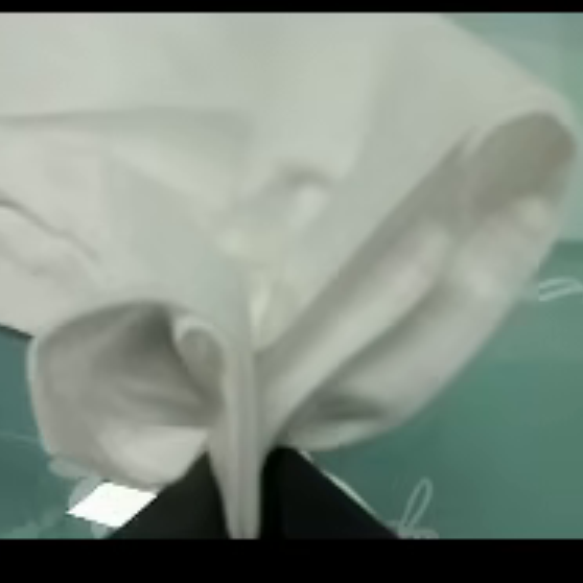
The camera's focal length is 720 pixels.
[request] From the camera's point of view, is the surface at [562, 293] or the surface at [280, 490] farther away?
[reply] The surface at [562, 293].
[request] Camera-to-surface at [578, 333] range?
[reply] 25.2 centimeters.
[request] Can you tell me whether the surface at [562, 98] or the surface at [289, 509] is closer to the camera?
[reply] The surface at [289, 509].
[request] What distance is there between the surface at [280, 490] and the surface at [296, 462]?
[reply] 1.6 centimeters.
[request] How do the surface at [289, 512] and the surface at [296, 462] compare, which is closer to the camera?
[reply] The surface at [289, 512].
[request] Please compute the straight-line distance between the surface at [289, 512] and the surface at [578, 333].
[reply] 14.6 centimeters.
